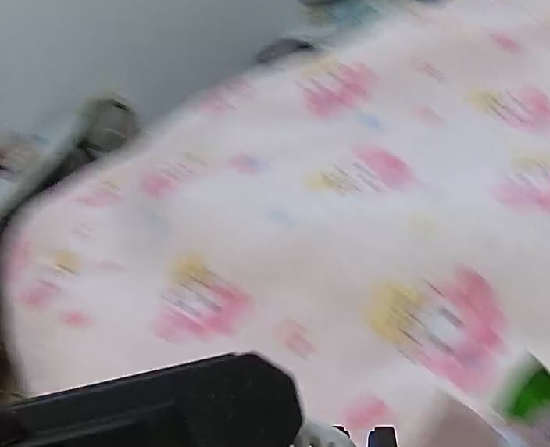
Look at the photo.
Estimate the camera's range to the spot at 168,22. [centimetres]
187.6
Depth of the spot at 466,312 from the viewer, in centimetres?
32.1
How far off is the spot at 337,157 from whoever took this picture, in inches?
19.7
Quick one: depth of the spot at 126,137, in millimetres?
1814
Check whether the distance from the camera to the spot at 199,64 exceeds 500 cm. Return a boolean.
False
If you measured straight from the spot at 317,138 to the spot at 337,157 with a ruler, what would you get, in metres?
0.043
